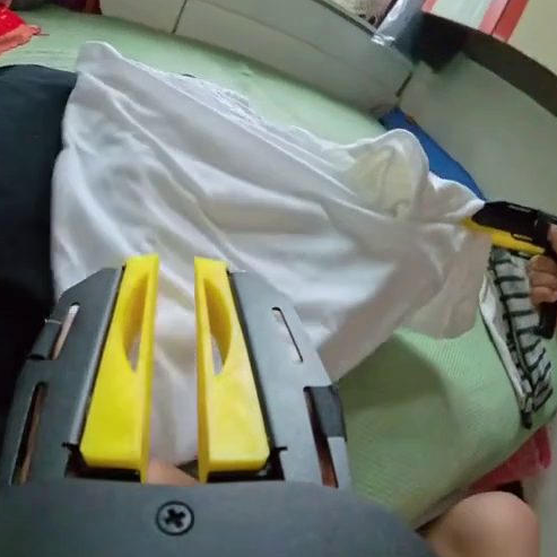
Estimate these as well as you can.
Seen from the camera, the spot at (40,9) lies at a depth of 66.6 centimeters.
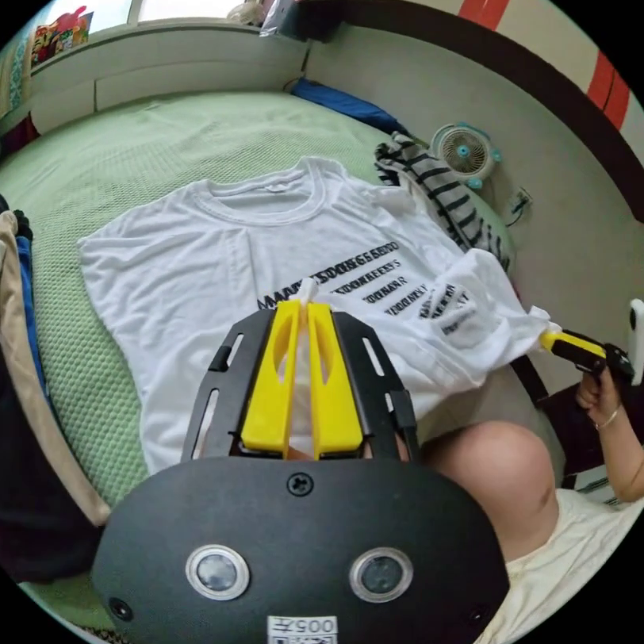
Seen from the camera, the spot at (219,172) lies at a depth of 27.1 centimeters.
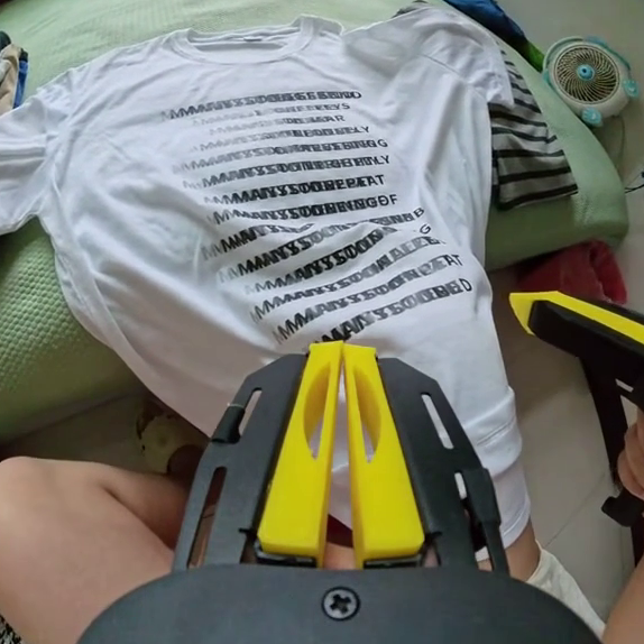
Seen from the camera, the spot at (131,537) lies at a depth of 16.3 centimeters.
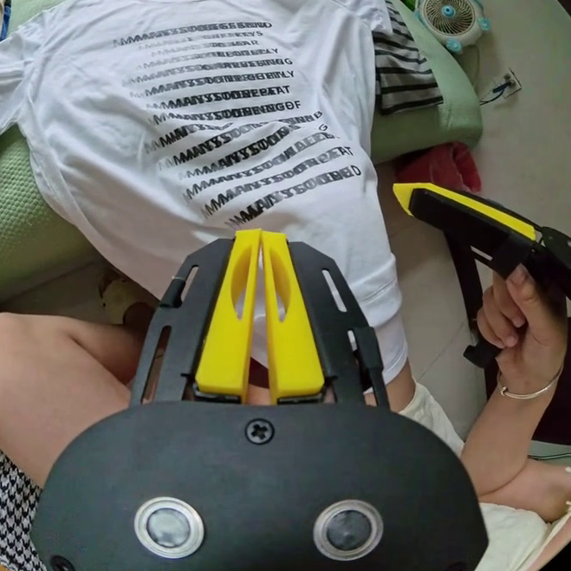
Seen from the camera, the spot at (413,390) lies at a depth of 31.2 centimeters.
